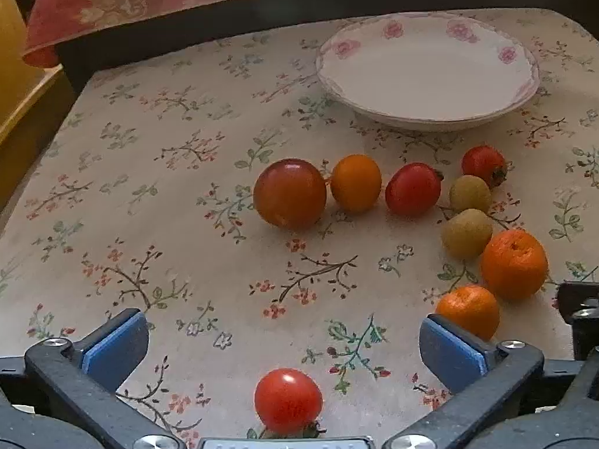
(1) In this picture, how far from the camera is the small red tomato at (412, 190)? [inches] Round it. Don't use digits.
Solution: Ten inches
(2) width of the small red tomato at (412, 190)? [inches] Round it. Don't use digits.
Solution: One inch
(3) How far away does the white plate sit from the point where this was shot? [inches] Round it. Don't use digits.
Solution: Fourteen inches
